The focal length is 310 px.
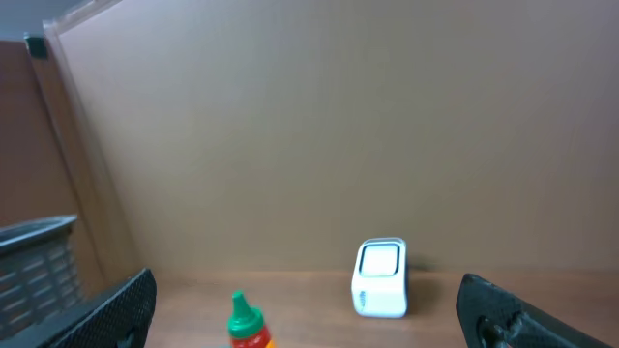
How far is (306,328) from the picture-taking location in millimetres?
549

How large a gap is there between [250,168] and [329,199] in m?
0.210

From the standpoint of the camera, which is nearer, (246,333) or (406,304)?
(246,333)

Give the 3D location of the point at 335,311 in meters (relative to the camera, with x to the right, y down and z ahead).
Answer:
(0.052, 0.254, 0.574)

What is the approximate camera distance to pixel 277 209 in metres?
0.753

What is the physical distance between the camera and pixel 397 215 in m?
0.634

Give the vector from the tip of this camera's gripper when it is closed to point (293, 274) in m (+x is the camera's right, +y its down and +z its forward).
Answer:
(-0.031, 0.210, 0.665)

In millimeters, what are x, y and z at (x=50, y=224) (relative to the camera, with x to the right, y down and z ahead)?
(-461, 93, 560)

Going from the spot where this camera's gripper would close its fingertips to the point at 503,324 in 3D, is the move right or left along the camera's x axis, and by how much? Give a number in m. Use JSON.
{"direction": "right", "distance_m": 0.046}

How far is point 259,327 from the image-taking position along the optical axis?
33.9 cm

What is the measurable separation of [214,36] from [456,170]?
1.931ft

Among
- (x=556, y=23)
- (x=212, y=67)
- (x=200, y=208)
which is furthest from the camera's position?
(x=200, y=208)

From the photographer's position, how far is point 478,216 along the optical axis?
57.2 cm

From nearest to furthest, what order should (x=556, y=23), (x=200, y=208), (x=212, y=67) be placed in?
(x=556, y=23) < (x=212, y=67) < (x=200, y=208)

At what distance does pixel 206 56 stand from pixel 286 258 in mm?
520

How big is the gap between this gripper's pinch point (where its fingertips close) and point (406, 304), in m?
0.481

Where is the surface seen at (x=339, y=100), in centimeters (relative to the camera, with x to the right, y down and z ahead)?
(6.7, -14.5, 62.5)

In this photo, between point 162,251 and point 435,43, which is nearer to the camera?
point 435,43

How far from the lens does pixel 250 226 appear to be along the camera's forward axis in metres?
0.800

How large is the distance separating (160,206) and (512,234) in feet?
2.883

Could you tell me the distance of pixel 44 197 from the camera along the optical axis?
83.2 centimetres

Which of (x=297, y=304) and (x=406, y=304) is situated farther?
(x=297, y=304)

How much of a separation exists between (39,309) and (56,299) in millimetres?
25

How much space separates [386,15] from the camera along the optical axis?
55.4 cm

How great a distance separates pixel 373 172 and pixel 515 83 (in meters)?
0.280

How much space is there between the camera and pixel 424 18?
20.91 inches

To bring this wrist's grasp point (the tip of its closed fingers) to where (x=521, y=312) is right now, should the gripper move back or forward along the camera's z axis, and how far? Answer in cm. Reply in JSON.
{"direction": "back", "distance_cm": 2.7}
